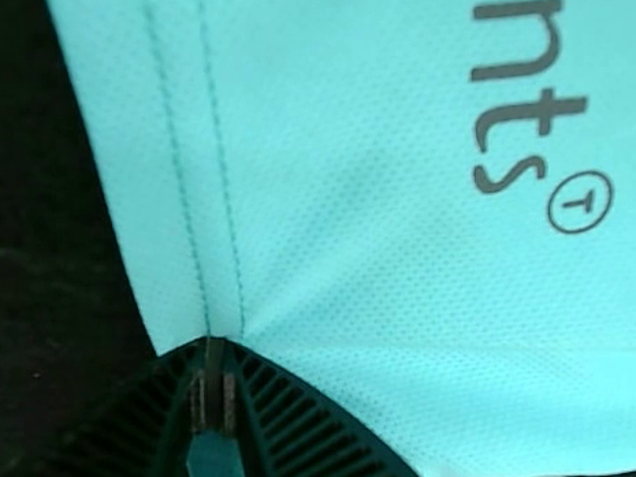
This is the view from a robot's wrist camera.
[request] Range to the teal shirt near [395, 204]? Use cm. Leave out the unit.
[reply] 11.1
[request] From the teal shirt near [395, 204], how far is the point at [250, 372]? Use cm. Leave out the unit.
[reply] 3.9
[request] How far is the point at [242, 15] to the point at [576, 313]? Use cm. Leave out the unit.
[reply] 8.5
[request] How far is the point at [41, 19] located from the point at [296, 453]? Use cm. Leave out the unit.
[reply] 7.6
[request] Who's closer to the camera, the point at [576, 313] or the point at [41, 19]?
[reply] point at [41, 19]
[request] Estimate how far from the lens the point at [506, 224] is. Use cm. Leave out the unit.
[reply] 11.7
